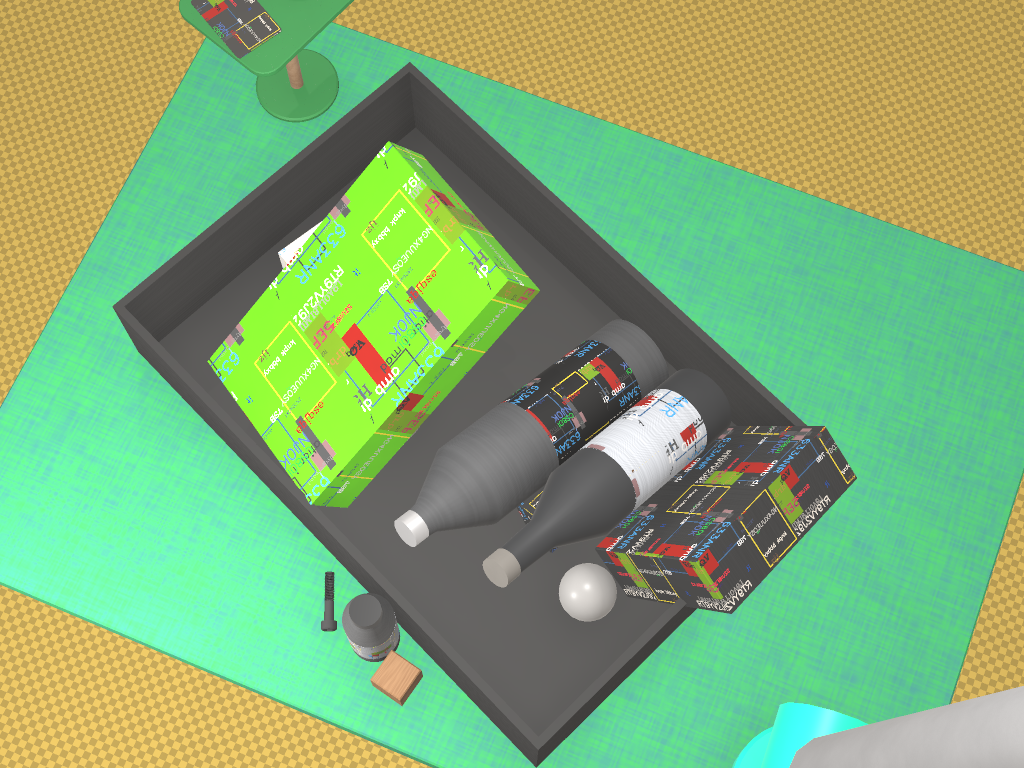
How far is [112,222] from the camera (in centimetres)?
178.0

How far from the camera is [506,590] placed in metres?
1.633

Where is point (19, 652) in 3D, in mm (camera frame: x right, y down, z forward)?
(-682, 372, 2267)

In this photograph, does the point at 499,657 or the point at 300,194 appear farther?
the point at 300,194

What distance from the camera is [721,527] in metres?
1.466

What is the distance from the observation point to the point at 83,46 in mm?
2609

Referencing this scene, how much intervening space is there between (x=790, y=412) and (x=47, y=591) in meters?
0.756

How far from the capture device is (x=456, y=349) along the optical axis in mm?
1492

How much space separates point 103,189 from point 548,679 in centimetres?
127.6

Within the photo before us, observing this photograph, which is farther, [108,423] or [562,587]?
[108,423]

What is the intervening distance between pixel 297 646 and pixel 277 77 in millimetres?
643

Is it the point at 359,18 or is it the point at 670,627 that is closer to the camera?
the point at 670,627

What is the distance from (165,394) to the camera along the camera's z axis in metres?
1.709

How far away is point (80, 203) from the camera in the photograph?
251.1 cm

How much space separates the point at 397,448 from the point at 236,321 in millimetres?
281

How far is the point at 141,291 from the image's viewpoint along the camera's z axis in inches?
63.77

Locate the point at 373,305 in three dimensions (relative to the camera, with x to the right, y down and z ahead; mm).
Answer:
(-129, -73, 1530)
